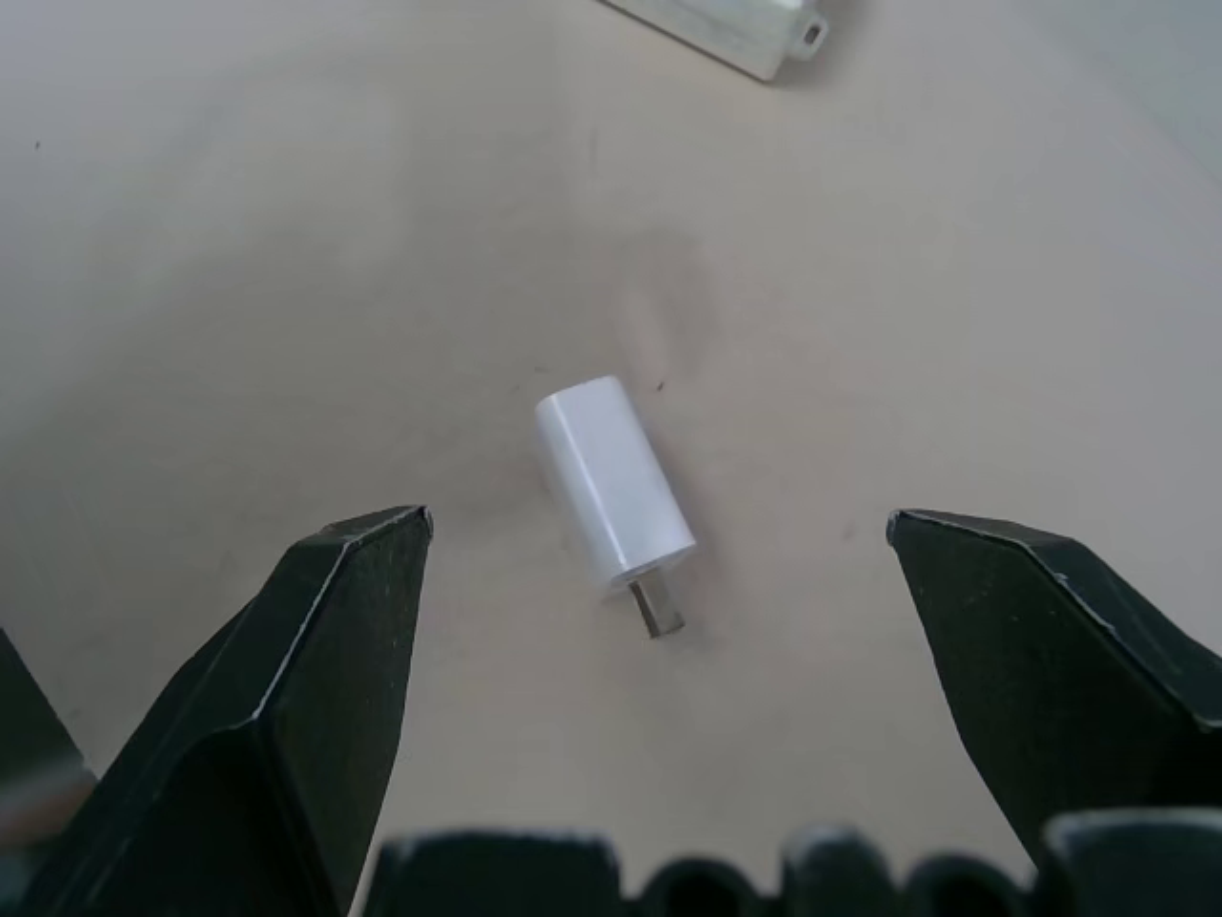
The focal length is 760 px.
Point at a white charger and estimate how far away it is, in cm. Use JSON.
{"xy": [611, 484], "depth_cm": 16.7}
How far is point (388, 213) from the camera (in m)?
0.223
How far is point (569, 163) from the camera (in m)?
0.239
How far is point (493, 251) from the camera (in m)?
0.224
